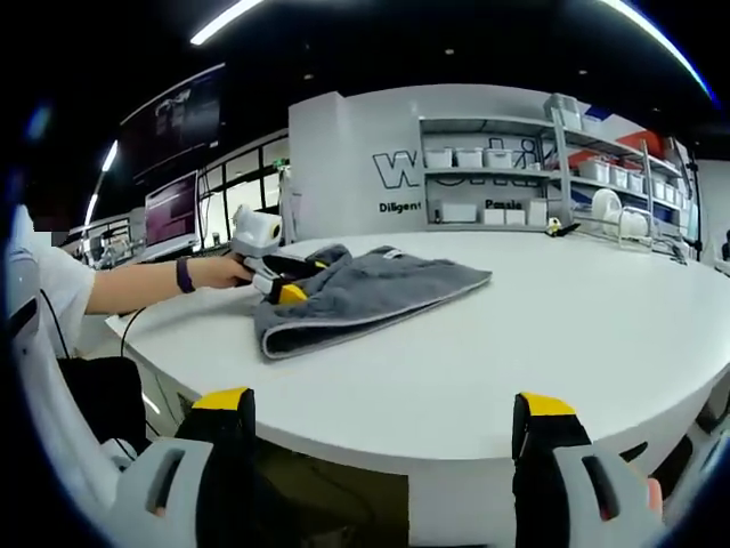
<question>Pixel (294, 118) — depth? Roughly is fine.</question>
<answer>98 in</answer>
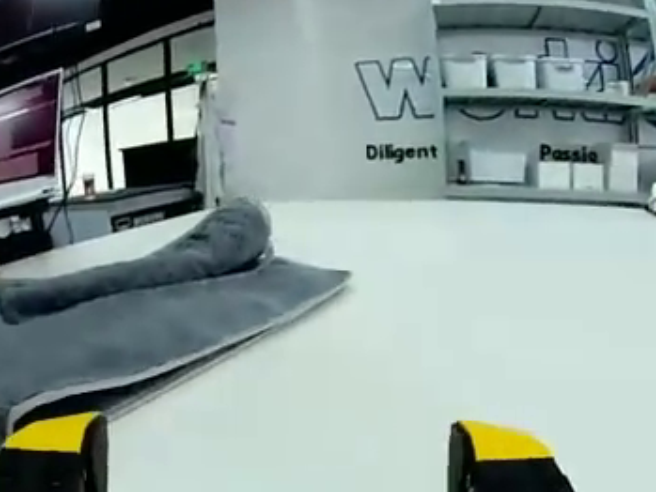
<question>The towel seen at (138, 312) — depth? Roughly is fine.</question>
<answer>12 in</answer>
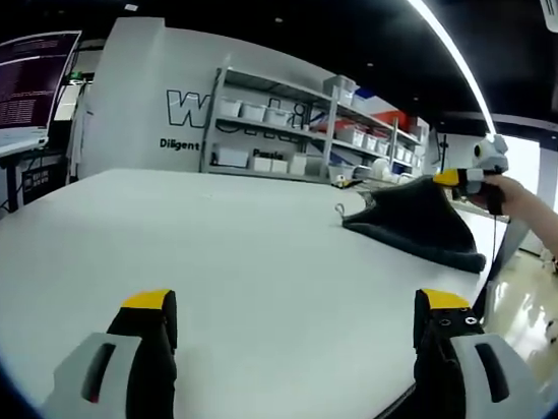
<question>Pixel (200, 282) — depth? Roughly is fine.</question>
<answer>8 in</answer>
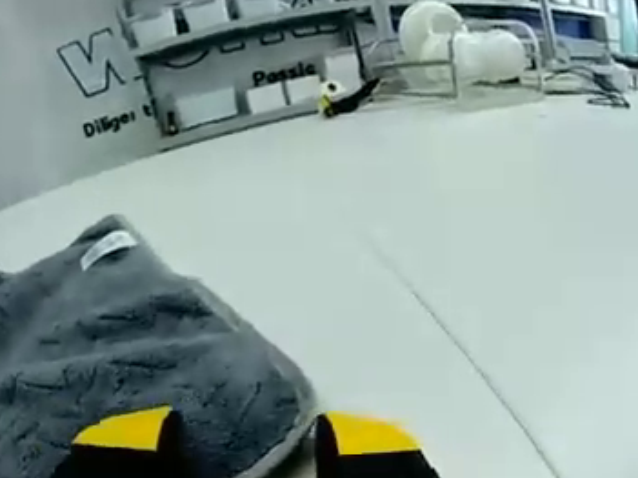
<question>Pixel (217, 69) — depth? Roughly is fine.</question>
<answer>96 in</answer>
